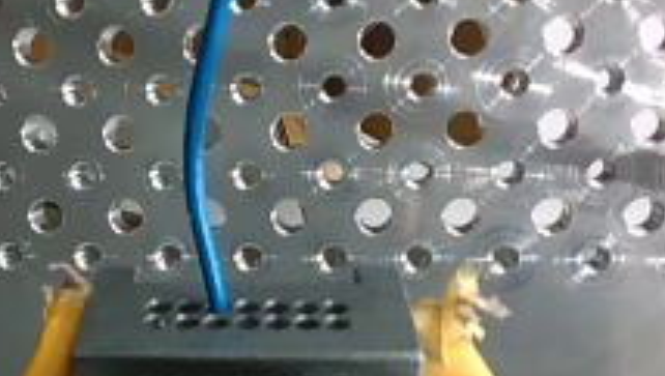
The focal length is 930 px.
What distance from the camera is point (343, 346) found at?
11.3 centimetres

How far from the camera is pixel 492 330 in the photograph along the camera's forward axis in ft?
0.75

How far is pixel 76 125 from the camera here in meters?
0.22

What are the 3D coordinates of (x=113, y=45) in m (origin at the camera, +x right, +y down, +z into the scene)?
(-0.053, -0.034, 0.224)

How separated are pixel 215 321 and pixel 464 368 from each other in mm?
32

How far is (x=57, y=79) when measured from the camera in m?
0.22

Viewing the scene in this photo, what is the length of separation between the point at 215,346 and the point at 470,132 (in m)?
0.12

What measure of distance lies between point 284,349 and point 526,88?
0.411ft

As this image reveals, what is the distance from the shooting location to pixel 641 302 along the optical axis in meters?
0.23

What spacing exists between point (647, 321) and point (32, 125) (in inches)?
6.09

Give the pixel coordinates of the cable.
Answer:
[206,104]

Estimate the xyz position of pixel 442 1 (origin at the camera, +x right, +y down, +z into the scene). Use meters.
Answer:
(0.024, -0.042, 0.217)

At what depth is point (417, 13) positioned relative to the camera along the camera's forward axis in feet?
0.71

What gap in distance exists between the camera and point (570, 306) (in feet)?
0.74

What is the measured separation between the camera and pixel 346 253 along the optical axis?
0.743 ft

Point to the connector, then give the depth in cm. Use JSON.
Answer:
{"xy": [240, 330], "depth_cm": 11.6}
